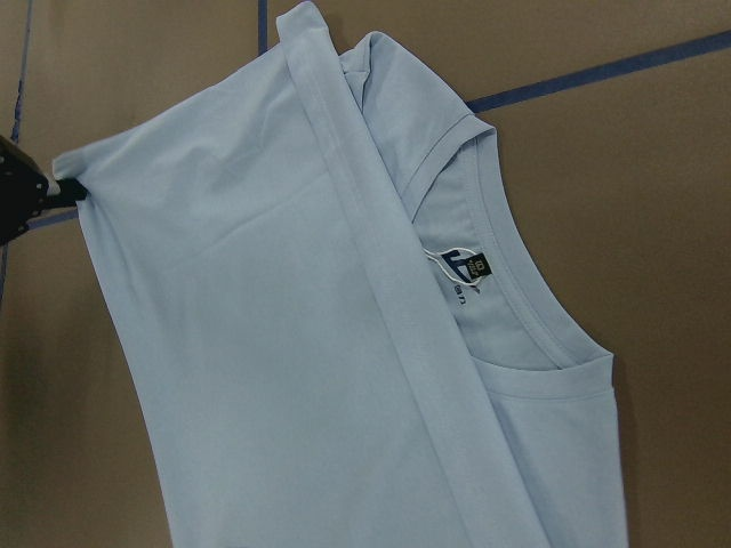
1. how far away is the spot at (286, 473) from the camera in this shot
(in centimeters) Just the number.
38.7
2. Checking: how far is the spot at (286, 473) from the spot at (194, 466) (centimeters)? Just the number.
9.0
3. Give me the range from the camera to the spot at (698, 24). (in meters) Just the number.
0.303
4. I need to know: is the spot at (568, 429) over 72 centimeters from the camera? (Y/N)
N.
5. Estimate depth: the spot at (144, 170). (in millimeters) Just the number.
493
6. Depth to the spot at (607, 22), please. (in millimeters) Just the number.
329
